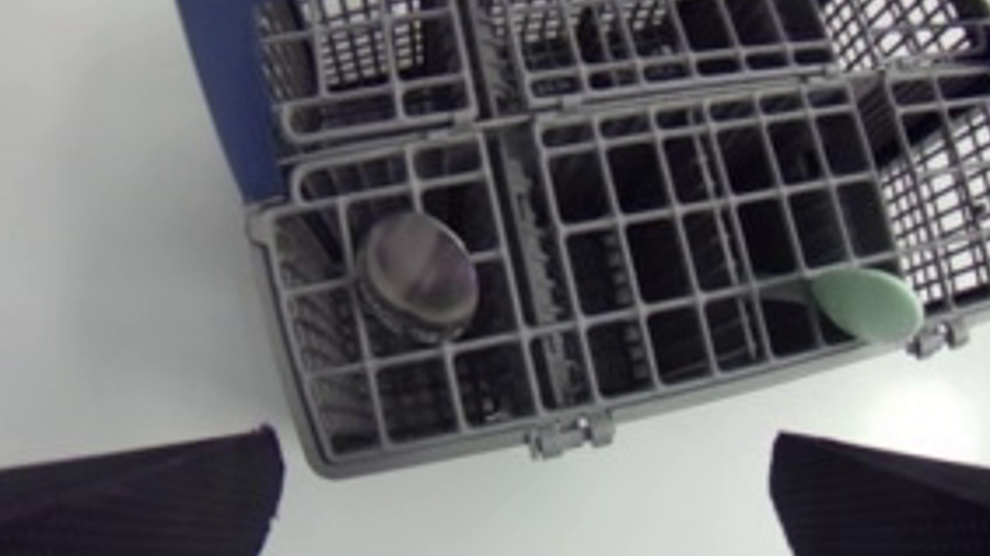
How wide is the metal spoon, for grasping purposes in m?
0.023 m.

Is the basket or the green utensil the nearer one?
The green utensil.

